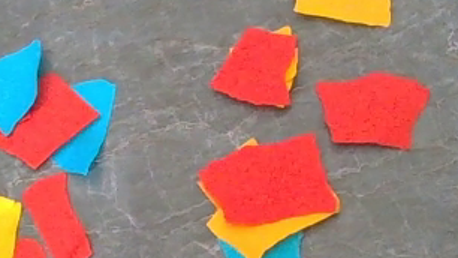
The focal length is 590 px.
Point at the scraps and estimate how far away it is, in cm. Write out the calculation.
Location: (11, 150)
Opposite edges: (6, 151), (76, 92)
Apparent size = √((76 - 6)² + (151 - 92)²) = 92 px
Actual size ≈ 6.2 cm
Distance = focal length · actual size / apparent size = 590 · 6.2 / 92 = 39.8 cm
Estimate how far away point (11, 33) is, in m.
0.456
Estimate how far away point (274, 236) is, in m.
0.312
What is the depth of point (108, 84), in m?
0.401
